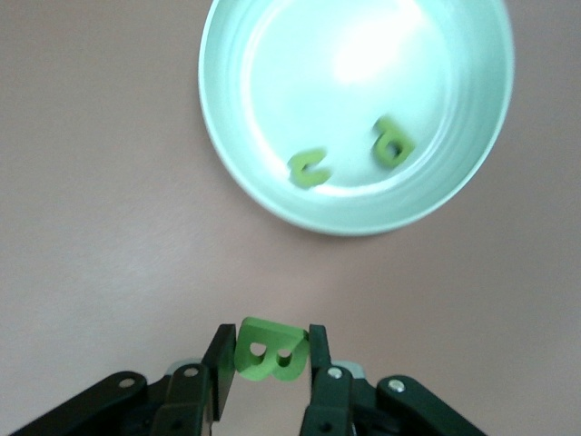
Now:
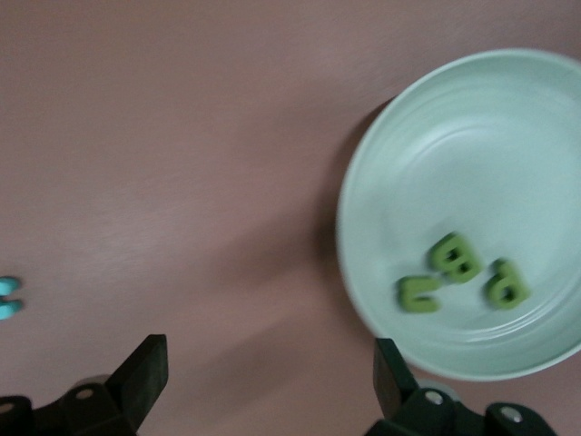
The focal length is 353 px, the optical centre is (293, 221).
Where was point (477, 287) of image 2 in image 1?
[366, 153]
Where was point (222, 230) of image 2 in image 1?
[120, 153]
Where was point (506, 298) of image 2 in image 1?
[396, 154]
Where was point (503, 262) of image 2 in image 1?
[380, 120]
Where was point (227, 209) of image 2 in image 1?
[119, 133]
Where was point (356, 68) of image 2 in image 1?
out of view
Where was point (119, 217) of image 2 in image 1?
[30, 162]
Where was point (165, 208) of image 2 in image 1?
[66, 145]
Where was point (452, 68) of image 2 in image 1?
out of view
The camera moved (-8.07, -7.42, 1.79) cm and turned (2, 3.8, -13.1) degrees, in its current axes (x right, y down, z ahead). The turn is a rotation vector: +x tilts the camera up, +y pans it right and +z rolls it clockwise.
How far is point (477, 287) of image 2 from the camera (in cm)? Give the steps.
Same point in image 1: (366, 153)
Lens distortion: small
Without the rotation = (366, 153) rotated by (-2, -3.8, 13.1) degrees = (354, 182)
Shift in x = 354 − 477 = -123 px
Pixels from centre = 354 − 293 = 61 px
Depth = (focal length × move right − pixels from centre × move ahead) ÷ shift = (353 × (-8.07) − 61 × 1.79) ÷ (-123) = (-2848.71 − 109.19) ÷ (-123) = -2957.9 ÷ (-123) = 24.0 cm
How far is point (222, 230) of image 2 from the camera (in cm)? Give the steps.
Same point in image 1: (120, 153)
Lens distortion: small
Without the rotation = (120, 153) rotated by (-2, -3.8, 13.1) degrees = (111, 123)
Shift in x = 111 − 222 = -111 px
Pixels from centre = 111 − 293 = -182 px
Depth = (focal length × move right − pixels from centre × move ahead) ÷ shift = (353 × (-8.07) − (-182) × 1.79) ÷ (-111) = (-2848.71 − (-325.78)) ÷ (-111) = -2522.93 ÷ (-111) = 22.7 cm
